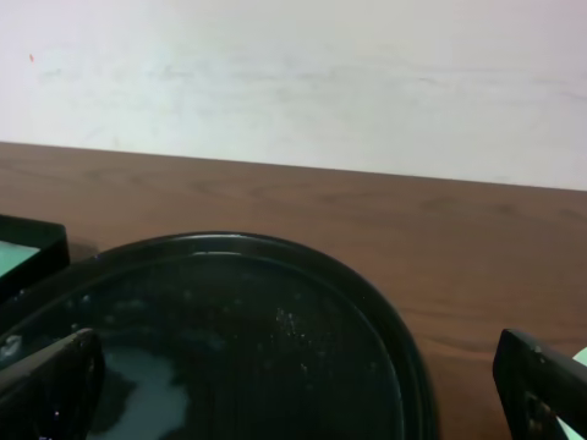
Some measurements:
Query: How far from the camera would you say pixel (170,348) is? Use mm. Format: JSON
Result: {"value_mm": 310}
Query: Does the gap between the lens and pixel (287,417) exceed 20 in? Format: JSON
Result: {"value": false}
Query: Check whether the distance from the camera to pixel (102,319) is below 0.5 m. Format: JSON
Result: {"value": true}
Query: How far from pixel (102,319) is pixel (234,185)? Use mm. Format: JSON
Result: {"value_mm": 290}
